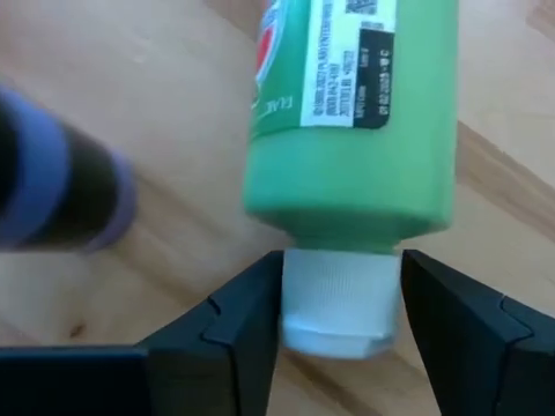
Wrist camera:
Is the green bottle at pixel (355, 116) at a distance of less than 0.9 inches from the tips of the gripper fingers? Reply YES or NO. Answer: NO
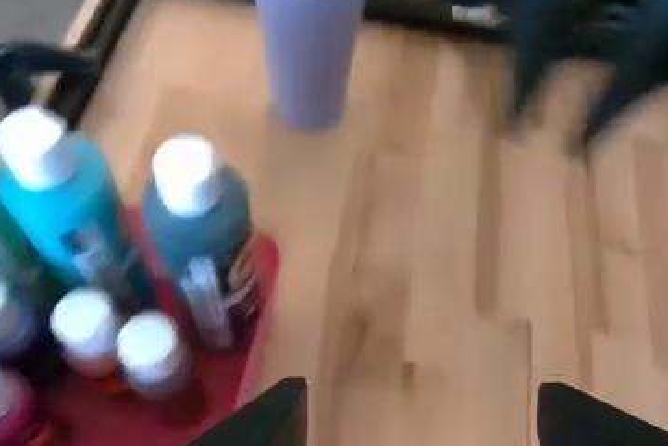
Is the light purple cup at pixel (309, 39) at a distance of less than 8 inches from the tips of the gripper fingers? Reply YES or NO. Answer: NO
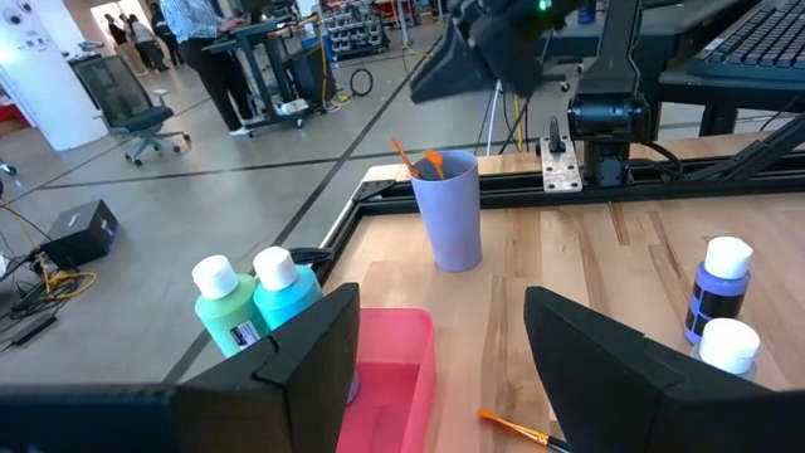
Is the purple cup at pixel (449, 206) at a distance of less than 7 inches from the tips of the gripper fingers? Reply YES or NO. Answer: NO
